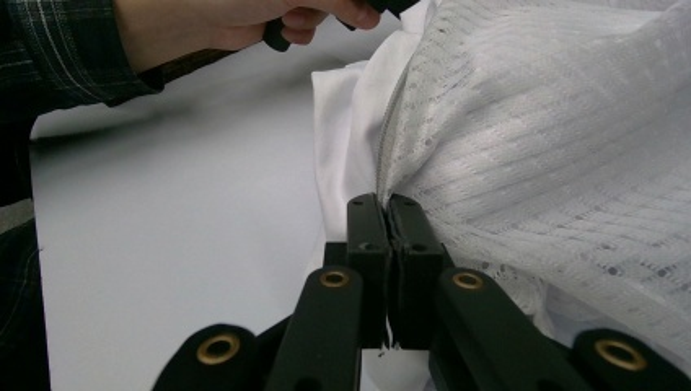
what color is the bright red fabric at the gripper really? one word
white
Could you estimate how far the spot at (165, 310) is from the camera? I need it in mm.
180 mm.
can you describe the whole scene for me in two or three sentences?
black gripper jaws with brass-colored rings at the joints come up from the bottom, with white fabric bunched at their tips. the fabric has a mesh-like texture and fills most of the right side, while the left is mostly a plain pale surface. at the top left, a person in a dark plaid sleeve is holding something black.
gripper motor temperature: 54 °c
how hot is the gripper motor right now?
it's at 54 °c
Looking at this photo, what's the depth of the spot at (92, 281)? I need it in mm.
202 mm.
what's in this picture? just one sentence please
a black gripper is up against a bunched-up white textured fabric on a pale surface, with someone's hand at the top.
Along the viewing direction, how far away is the white fabric at (528, 163)? I need it in mm.
103 mm.
Of the spot at (608, 206) and the spot at (569, 315), is the latter farther from the camera?
Yes.
